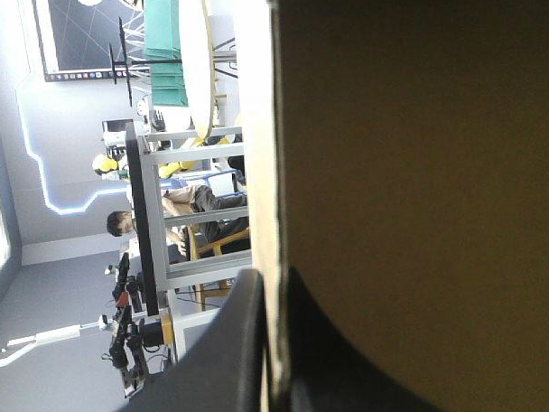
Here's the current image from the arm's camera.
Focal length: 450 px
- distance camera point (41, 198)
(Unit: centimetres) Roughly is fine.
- That's 500cm.
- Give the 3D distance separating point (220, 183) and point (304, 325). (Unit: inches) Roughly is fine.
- That's roughly 154in.
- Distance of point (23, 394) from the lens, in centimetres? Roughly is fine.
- Depth: 340cm.
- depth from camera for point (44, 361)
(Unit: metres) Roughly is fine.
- The depth is 3.69m.
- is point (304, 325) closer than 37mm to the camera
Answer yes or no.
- no
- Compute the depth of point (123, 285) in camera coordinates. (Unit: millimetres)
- I'd say 2218mm.
